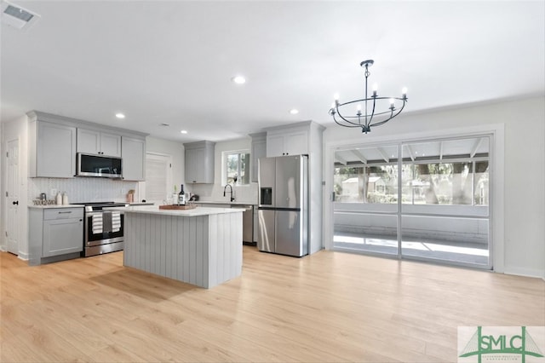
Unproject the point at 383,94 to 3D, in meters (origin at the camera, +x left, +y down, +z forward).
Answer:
(-1.42, -1.11, 3.51)

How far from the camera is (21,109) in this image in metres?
4.27

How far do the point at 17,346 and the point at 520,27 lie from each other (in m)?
4.49

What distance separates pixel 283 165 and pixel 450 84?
2796mm

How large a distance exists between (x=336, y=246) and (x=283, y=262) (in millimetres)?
1373

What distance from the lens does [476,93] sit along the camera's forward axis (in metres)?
3.56

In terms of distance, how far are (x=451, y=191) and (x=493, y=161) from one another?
1.24m

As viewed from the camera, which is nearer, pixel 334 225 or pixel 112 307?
pixel 112 307

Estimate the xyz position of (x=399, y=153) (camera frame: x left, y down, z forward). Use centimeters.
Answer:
(-224, -49, 484)

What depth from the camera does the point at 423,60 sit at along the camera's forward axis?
2.66m

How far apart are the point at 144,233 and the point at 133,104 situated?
190 centimetres

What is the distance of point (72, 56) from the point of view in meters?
2.59

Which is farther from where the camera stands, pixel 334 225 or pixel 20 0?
pixel 334 225

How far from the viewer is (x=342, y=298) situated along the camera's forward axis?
2.95 meters

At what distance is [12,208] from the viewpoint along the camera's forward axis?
4938 millimetres

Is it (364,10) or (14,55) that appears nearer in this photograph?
(364,10)

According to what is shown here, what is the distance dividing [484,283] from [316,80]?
328 centimetres

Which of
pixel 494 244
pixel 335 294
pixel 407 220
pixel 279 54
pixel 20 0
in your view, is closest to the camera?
pixel 20 0

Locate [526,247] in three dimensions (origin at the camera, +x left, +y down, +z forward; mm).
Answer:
(-3501, 909, 3787)

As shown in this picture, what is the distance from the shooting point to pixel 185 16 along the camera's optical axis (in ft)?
6.58

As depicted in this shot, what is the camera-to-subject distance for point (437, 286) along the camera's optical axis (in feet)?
10.9

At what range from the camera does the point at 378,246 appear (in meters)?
5.63

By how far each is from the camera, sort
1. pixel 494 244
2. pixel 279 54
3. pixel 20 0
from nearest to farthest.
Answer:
pixel 20 0, pixel 279 54, pixel 494 244
